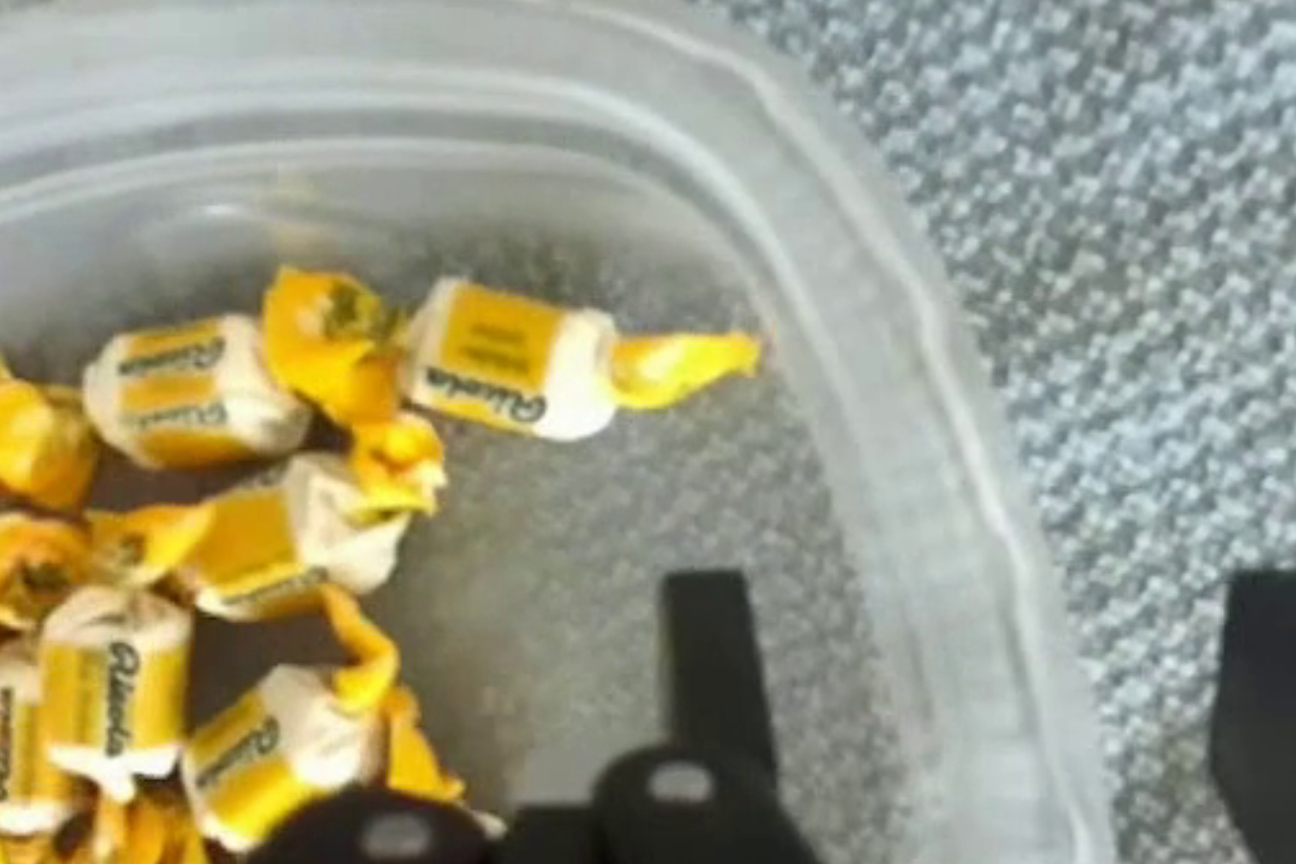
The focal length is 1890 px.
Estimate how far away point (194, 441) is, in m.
0.216
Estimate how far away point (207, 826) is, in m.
0.216
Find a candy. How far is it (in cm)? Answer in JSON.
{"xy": [515, 363], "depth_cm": 20.6}
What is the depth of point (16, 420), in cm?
22.1
